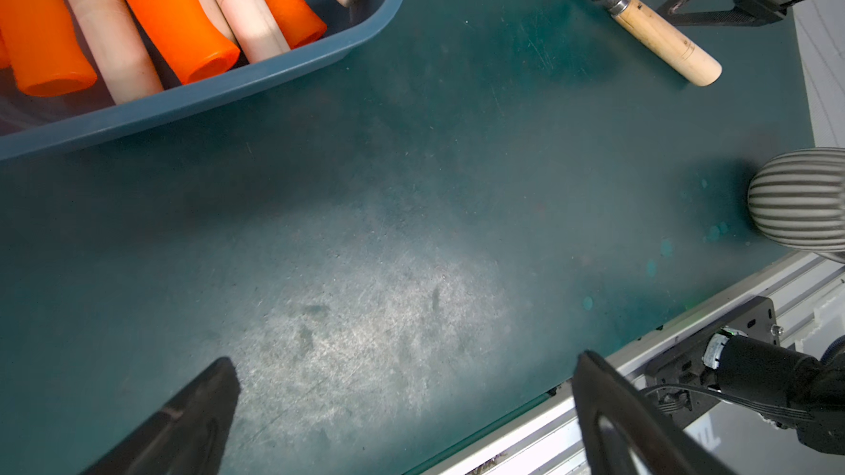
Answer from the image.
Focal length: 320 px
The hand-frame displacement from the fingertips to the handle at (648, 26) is 23.2 cm right, 9.0 cm up and 26.7 cm forward.
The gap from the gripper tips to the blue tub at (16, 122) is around 23.5 cm.
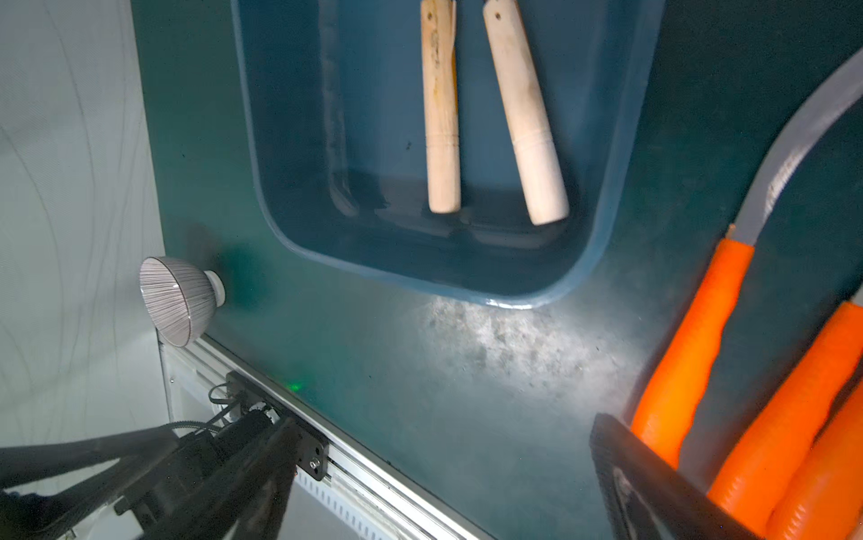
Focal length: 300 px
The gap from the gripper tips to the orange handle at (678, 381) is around 17.5 cm.
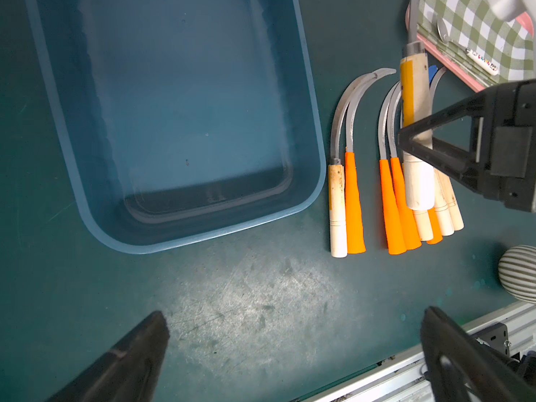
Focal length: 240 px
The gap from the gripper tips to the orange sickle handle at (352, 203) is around 29.3 cm.
